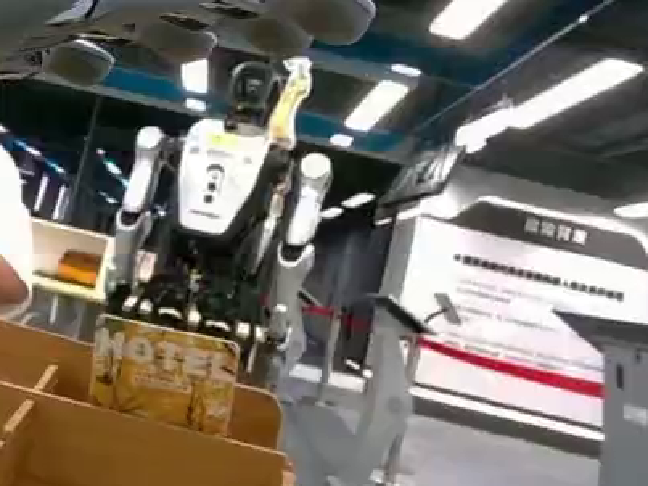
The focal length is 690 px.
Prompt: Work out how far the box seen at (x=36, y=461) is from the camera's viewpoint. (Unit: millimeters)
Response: 255 mm

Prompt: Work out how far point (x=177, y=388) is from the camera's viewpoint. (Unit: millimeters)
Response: 260 mm

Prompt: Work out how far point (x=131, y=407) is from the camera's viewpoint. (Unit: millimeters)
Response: 263 mm

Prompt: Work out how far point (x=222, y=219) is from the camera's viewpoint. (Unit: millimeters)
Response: 2073 mm

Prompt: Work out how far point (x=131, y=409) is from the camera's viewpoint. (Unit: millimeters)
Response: 263 mm

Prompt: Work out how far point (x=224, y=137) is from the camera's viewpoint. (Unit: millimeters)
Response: 2099 mm

